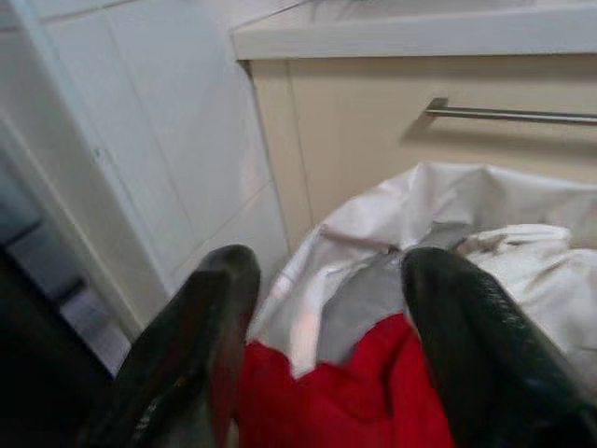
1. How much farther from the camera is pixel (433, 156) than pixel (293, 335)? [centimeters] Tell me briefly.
Just about 7.4 cm.
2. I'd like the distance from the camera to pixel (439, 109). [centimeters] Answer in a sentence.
Its depth is about 38.6 cm.
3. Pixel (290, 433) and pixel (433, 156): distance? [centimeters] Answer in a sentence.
That's roughly 33.3 cm.
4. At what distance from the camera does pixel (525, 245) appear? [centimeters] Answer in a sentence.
The depth is 34.1 cm.
